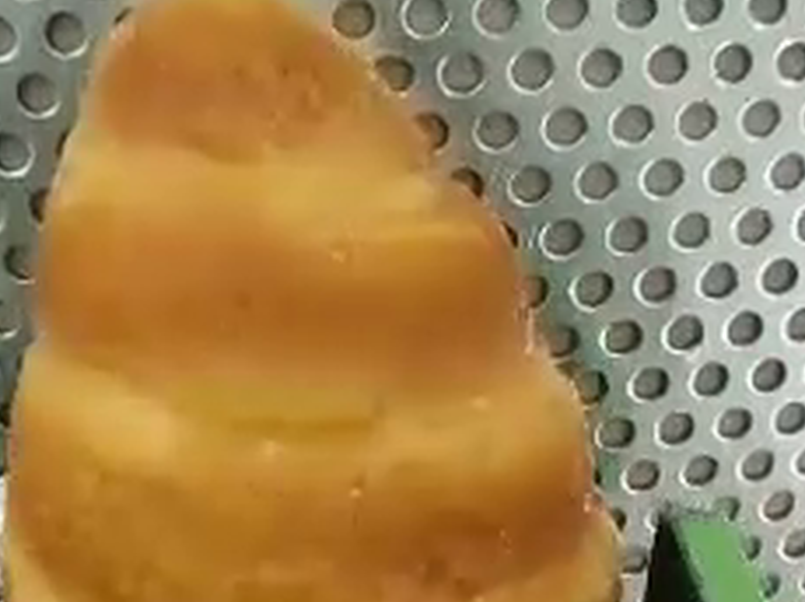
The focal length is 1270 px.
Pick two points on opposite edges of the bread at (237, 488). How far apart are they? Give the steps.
Physical size ≈ 6.0 cm
Edges: (8, 488), (596, 488)
Size in the image = 596 - 8 = 588 px
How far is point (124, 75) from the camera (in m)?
0.121
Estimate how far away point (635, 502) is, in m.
0.162
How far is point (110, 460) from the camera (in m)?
0.116
